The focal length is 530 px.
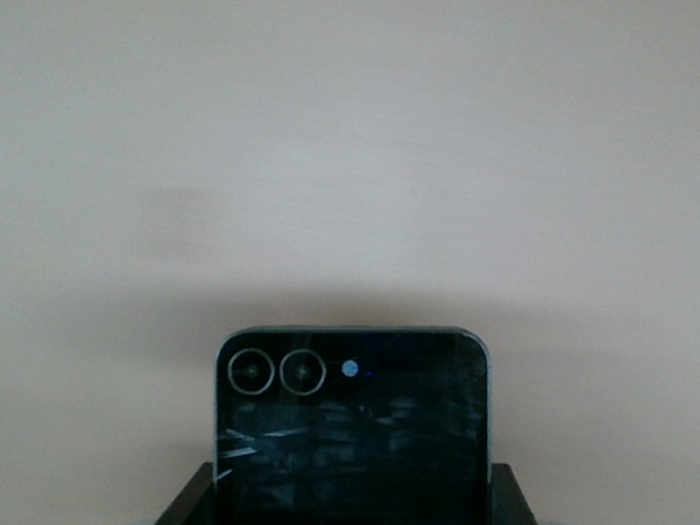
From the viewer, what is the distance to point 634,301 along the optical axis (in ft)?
0.666

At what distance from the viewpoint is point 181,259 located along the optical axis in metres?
0.210

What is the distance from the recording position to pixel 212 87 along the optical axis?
208 millimetres

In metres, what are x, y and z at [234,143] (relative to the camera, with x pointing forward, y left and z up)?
(0.209, 0.044, 0.046)

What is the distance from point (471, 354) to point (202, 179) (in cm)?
12.8

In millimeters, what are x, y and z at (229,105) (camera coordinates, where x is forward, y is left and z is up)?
(208, 46, 60)

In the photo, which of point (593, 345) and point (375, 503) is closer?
point (375, 503)

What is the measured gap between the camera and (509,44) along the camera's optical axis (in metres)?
0.203

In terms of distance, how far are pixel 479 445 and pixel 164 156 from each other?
0.515 ft

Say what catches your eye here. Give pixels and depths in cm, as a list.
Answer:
- black flip phone (352, 468): 13.6 cm

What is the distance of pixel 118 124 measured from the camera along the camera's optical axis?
0.210 meters

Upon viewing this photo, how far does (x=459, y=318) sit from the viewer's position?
20.6 cm

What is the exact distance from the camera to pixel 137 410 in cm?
21.2

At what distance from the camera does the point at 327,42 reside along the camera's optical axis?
206mm

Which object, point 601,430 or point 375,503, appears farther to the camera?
point 601,430

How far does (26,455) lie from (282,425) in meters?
0.139

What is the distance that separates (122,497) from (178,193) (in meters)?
0.124
